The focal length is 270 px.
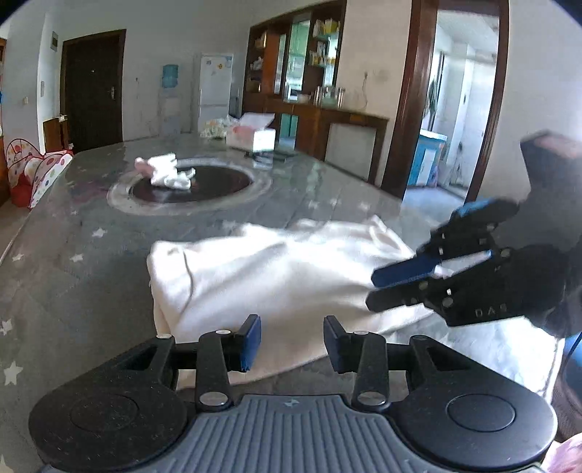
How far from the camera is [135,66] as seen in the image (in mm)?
2782

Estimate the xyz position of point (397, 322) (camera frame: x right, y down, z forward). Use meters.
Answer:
(0.088, 0.056, 0.210)

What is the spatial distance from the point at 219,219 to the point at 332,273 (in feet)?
0.616

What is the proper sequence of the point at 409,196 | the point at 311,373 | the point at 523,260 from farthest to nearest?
1. the point at 409,196
2. the point at 311,373
3. the point at 523,260

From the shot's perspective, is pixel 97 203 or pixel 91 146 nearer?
pixel 97 203

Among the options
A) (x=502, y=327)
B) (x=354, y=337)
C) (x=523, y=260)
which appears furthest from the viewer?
(x=502, y=327)

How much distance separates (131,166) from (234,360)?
0.633 meters

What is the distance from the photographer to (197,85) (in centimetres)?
323.2

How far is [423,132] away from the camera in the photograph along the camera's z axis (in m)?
2.430

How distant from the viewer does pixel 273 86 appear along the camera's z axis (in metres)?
3.623

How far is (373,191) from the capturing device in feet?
1.708

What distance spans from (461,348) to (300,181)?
0.409 metres

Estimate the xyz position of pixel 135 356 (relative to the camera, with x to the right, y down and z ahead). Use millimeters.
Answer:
(-53, 34, 75)

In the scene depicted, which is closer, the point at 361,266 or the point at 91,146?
the point at 361,266

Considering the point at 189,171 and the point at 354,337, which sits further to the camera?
the point at 189,171

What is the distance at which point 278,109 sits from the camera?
198.4 centimetres

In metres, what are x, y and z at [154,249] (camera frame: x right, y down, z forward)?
(-0.123, -0.005, 0.217)

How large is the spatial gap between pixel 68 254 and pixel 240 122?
63.1 centimetres

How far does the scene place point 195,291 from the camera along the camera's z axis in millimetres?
192

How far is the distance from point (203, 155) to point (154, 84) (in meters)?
3.908

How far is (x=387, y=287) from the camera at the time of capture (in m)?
0.192

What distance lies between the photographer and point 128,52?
2580 millimetres

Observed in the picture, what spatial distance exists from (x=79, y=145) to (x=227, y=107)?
2.449 meters
